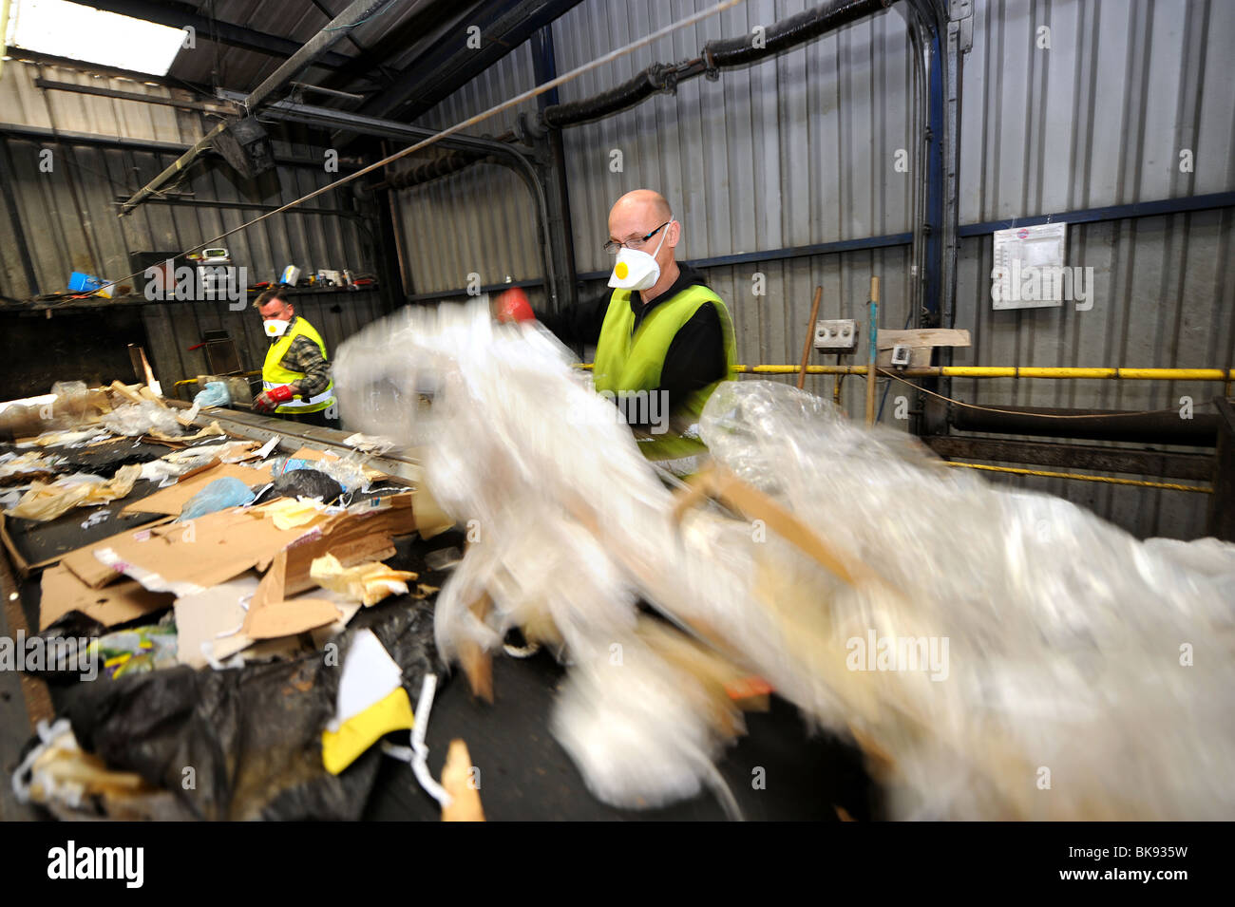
Comparing the cardboard piece at column 200, row 549 with the blue plastic bag at column 218, row 498, the object at greater depth is the blue plastic bag.
The additional distance from the camera to the yellow plastic scrap at column 359, row 579, beyond the black bin liner at column 250, row 727, is 0.38 m.
distance from the yellow plastic scrap at column 359, row 579 to the point at column 1185, row 704 is roughly 1.40 m
The estimated depth of the black pipe at column 1090, row 425 from the camera is 3.16 m.
The black sleeve at column 690, row 361 lies at roughly 1.96 m from the camera.
Measured from the camera, the closer of the point at column 1185, row 704 and the point at column 570, row 477 is the point at column 1185, row 704.
